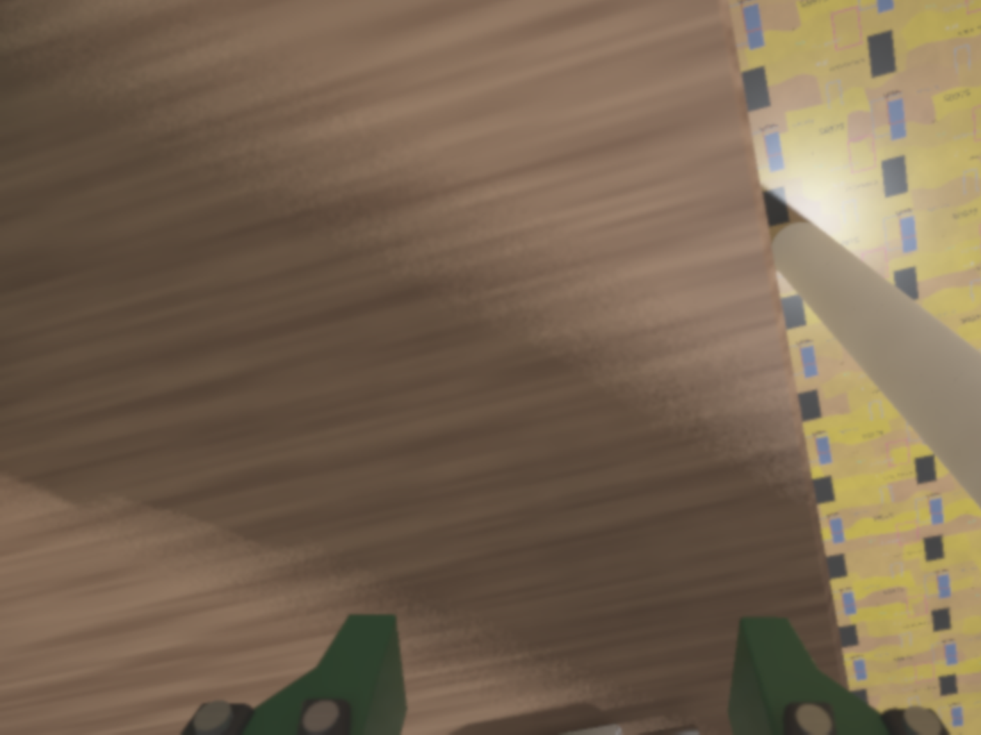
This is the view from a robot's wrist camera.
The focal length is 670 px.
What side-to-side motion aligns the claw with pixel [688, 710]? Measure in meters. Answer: Right by 0.027 meters
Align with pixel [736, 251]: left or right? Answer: Right
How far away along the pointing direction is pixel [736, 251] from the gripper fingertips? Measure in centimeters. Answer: 2.4 centimeters
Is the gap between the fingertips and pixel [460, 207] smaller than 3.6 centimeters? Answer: No
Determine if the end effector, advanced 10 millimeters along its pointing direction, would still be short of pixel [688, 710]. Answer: Yes
